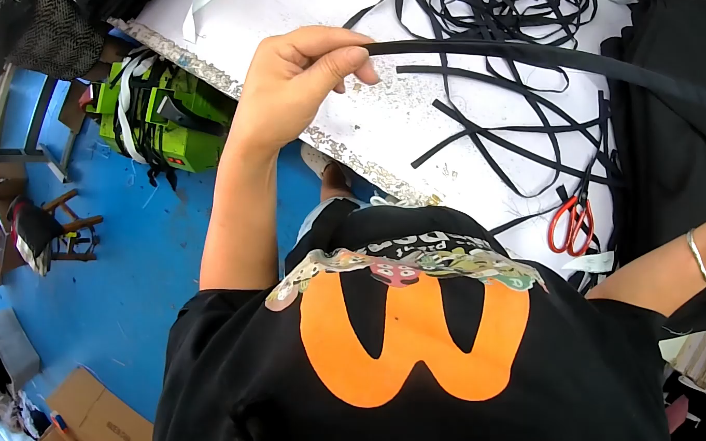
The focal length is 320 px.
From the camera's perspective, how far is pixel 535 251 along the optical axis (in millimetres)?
507

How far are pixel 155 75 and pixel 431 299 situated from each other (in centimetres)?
95.8

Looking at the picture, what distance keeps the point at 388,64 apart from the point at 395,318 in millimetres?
401

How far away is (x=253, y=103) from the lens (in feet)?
0.69

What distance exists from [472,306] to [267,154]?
7.30 inches

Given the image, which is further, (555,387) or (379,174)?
(379,174)

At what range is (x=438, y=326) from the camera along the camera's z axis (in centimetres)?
18.5

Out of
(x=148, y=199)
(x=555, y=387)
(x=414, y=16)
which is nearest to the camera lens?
(x=555, y=387)

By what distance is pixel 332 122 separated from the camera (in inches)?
18.36

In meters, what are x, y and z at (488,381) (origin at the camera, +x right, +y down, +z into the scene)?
(0.078, 0.100, 0.162)

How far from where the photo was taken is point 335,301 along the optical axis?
19.5 cm

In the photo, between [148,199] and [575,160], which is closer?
[575,160]

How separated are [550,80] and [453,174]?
10.09 inches

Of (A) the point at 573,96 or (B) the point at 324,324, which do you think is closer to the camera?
(B) the point at 324,324

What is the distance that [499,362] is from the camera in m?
0.17

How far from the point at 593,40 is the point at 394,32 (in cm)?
40.6

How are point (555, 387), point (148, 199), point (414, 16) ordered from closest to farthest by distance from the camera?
point (555, 387), point (414, 16), point (148, 199)

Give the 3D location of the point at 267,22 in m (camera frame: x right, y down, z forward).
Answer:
(-0.157, -0.328, 0.448)

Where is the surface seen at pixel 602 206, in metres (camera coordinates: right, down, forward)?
(0.473, -0.020, 0.469)

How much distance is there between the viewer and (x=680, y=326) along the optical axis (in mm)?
316

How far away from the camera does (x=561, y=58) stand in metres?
0.15

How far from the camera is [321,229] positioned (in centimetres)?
37.0

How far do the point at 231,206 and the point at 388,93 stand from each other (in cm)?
30.9
